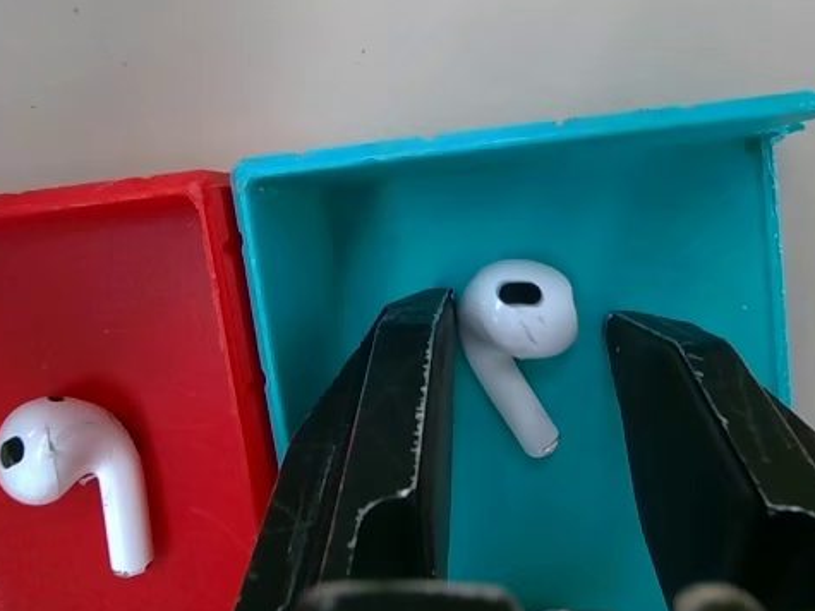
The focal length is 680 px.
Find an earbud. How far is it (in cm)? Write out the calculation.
Pixel: (517, 320)
Edge pixels: (518, 260), (518, 443)
Apparent size = 443 - 260 = 183 px
Real size ≈ 2.8 cm
Distance from the camera = focal length * real size / apparent size = 680 * 2.8 / 183 = 10.4 cm
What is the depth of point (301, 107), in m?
0.101
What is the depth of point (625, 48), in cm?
10.1
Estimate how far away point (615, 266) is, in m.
0.103
